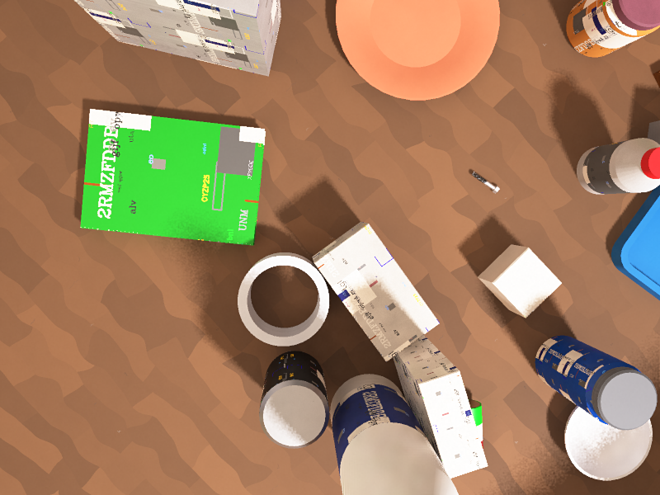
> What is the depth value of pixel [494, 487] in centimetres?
69.9
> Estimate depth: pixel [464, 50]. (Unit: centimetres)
65.4
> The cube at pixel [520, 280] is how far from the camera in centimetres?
62.9
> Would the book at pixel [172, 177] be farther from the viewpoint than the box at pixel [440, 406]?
yes
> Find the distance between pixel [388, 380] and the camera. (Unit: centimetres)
67.6
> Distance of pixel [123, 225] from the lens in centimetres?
63.6
